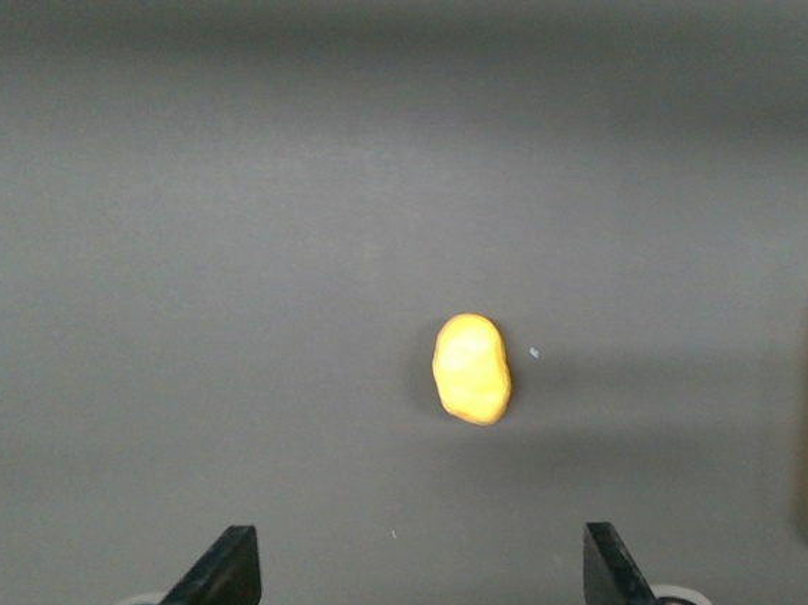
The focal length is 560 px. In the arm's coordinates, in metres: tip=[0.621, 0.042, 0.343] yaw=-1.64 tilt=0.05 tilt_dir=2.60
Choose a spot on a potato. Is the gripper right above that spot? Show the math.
Potato: pixel (470, 369)
Going straight down, the gripper lands at: (454, 377)
Offset right in the picture ≈ 0.013 m
Offset up in the picture ≈ 0.007 m
Picture right, in the arm's axes = (cos(yaw), sin(yaw)) = (cos(-1.64), sin(-1.64)) = (-0.069, -0.998)
Picture up, in the arm's axes = (-sin(yaw), cos(yaw)) = (0.998, -0.069)
Move = offset right · picture right + offset up · picture up = 0.013 · (-0.069, -0.998) + 0.007 · (0.998, -0.069) = (0.006, -0.013) m
New position = tip + move = (0.621, 0.042) + (0.006, -0.013) = (0.627, 0.029) m
Distance to move = √(0.006² + (-0.013)²) = 0.014 m
Lined up (within 0.02 m)? 0.014 < 0.02, so yes
